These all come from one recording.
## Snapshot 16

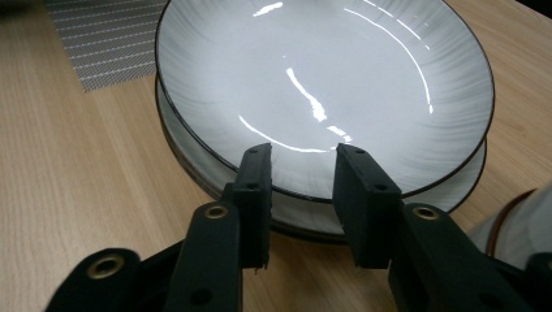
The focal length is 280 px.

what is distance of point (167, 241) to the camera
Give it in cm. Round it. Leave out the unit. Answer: 13
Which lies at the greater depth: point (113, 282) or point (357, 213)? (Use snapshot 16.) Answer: point (357, 213)
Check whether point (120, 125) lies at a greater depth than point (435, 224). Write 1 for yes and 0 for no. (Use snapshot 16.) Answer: 1
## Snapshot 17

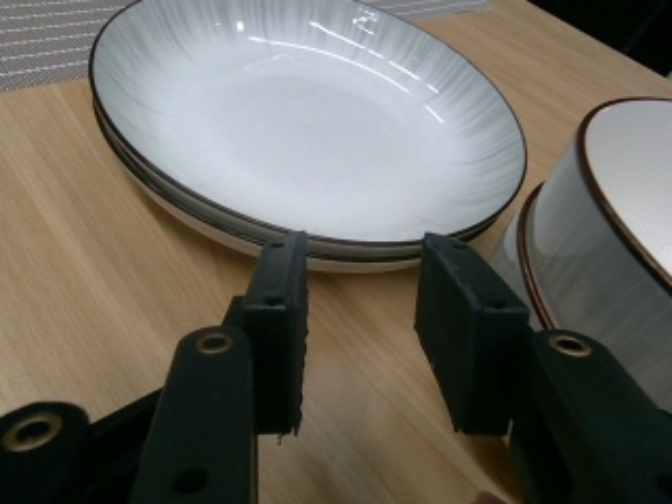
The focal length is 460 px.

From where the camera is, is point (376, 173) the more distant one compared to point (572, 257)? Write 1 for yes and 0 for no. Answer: 1
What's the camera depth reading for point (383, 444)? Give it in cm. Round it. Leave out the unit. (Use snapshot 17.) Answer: 14
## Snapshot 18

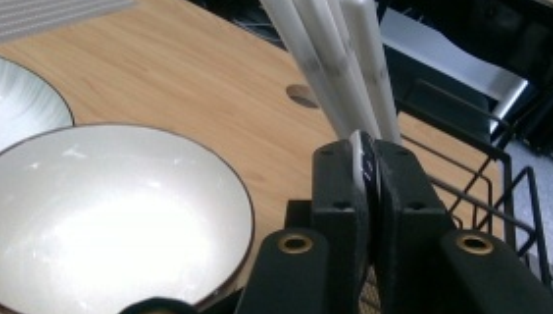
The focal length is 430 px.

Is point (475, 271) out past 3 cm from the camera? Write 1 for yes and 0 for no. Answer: 1
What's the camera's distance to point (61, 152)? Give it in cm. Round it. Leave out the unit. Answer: 21
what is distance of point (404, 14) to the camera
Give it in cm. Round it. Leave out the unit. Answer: 179
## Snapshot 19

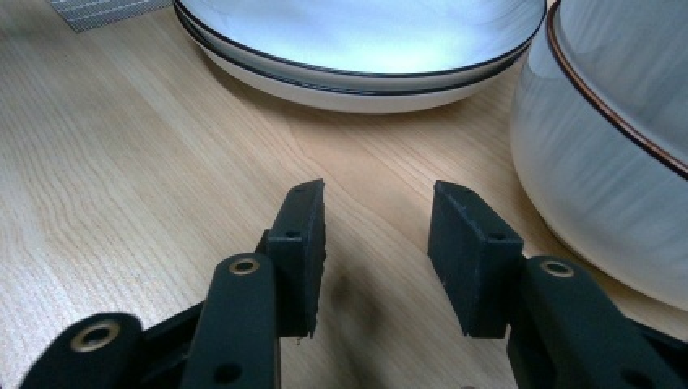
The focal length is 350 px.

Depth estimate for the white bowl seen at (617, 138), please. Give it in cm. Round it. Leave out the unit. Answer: 8
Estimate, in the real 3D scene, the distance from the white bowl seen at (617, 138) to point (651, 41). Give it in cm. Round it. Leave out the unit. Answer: 2
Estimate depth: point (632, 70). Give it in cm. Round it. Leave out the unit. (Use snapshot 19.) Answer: 7
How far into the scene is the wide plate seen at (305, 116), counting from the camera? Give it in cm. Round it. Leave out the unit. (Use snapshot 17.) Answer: 22
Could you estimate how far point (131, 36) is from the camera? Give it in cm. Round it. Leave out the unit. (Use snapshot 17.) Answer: 19
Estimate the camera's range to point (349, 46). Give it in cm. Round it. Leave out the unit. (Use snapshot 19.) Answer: 19
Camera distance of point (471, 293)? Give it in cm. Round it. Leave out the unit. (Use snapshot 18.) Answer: 6
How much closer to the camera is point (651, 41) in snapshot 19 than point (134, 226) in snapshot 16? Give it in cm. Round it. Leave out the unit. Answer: 7
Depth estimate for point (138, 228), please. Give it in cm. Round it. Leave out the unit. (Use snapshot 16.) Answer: 14
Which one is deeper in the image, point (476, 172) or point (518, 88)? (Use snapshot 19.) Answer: point (476, 172)
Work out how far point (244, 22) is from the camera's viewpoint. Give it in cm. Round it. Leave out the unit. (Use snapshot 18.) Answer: 213
